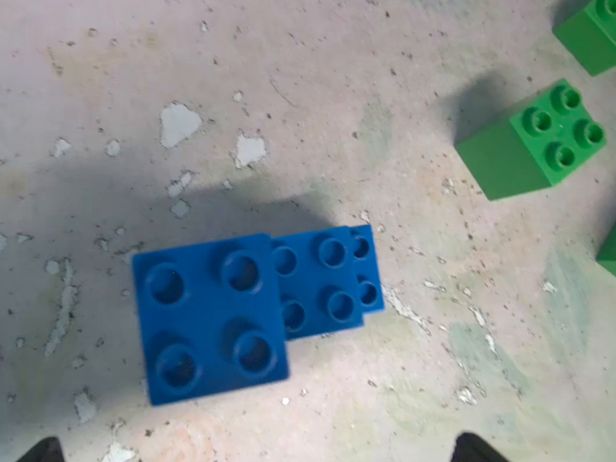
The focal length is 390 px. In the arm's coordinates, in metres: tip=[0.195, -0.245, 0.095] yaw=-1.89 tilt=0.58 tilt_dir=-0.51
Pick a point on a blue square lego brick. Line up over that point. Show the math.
Blue square lego brick: pixel (312, 256)
Spot straight below the gripper: (236, 356)
Gap right in the picture ≈ 0.020 m
Gap up in the picture ≈ 0.041 m
Picture right, in the arm's axes = (cos(yaw), sin(yaw)) = (cos(-1.89), sin(-1.89)) = (-0.314, -0.949)
Picture up, in the arm's axes = (-sin(yaw), cos(yaw)) = (0.949, -0.314)
Move = gap right × picture right + gap up × picture up = 0.020 × (-0.314, -0.949) + 0.041 × (0.949, -0.314) = (0.033, -0.032) m
Target = tip + move = (0.195, -0.245) + (0.033, -0.032) = (0.228, -0.277) m
Length of the move = √(0.033² + (-0.032)²) = 0.046 m
Lined up already (within 0.02 m)? 0.046 ≥ 0.02, so no
